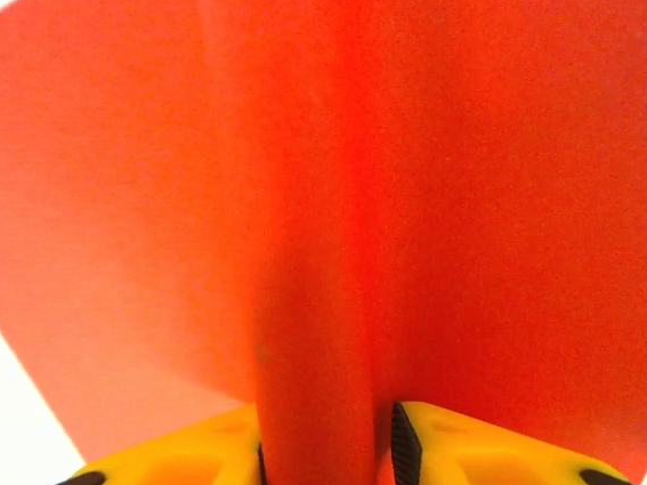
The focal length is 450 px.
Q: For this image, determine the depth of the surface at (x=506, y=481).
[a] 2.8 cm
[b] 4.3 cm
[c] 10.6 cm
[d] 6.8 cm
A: d
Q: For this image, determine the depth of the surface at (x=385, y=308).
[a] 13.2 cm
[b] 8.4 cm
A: b
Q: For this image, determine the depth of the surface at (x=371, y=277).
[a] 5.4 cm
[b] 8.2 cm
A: b
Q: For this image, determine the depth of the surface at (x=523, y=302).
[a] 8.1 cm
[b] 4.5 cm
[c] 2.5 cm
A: a
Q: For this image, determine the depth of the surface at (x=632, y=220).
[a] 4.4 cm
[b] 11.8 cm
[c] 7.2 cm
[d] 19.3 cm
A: c
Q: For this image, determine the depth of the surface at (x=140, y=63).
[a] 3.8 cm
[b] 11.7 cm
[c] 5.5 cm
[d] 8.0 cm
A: d
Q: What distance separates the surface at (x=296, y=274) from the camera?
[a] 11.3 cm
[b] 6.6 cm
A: b
